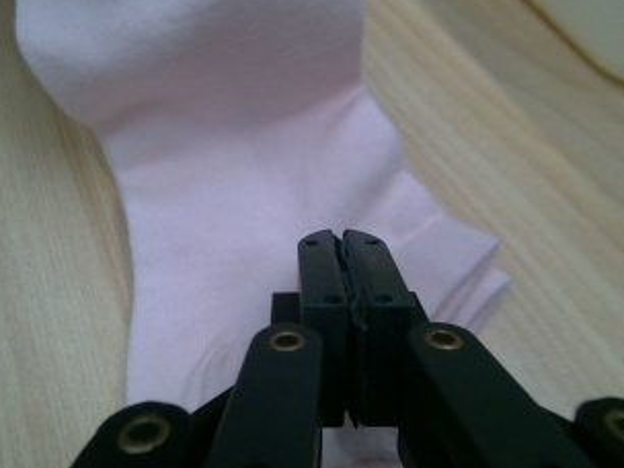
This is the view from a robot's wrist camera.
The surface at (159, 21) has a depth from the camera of 100 mm.
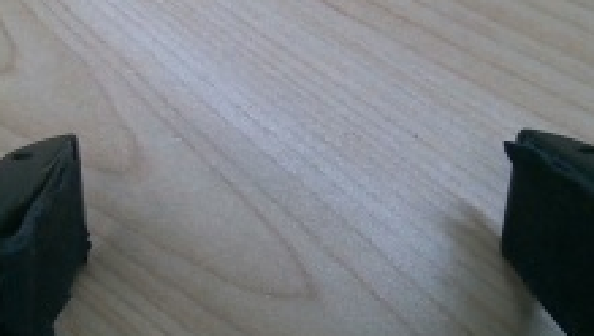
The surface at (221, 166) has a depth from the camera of 112 mm.
